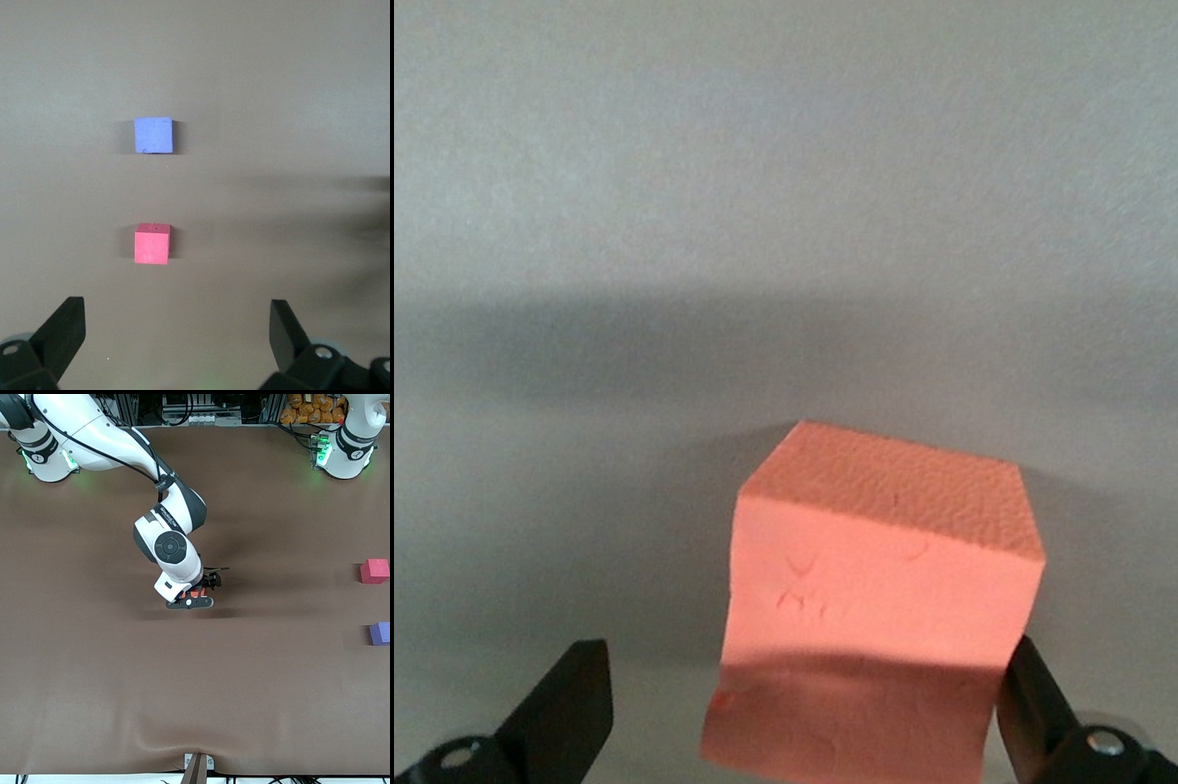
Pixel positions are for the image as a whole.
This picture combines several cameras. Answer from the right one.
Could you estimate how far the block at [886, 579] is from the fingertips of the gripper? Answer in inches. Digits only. 1.8
